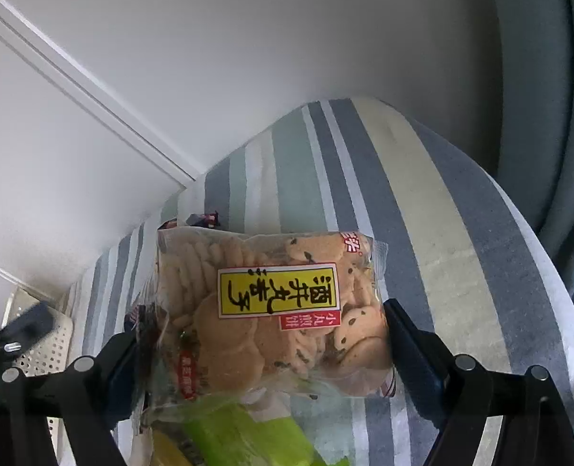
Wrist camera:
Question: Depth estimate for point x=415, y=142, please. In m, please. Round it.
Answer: Around 0.17 m.

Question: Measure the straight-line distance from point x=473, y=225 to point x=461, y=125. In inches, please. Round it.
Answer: Around 10 in.

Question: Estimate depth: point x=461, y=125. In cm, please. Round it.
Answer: Around 30 cm.

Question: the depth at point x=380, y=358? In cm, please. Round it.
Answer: Around 9 cm.

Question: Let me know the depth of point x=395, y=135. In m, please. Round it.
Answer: Around 0.18 m.

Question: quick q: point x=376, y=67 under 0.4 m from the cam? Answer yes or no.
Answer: Yes.

